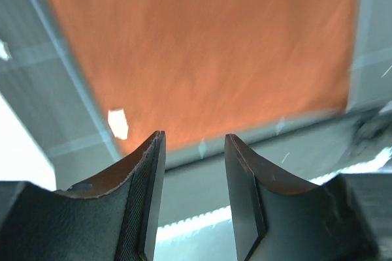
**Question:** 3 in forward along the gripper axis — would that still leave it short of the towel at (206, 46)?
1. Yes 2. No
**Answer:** 1. Yes

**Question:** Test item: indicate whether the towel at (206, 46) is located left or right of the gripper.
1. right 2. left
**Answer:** 1. right

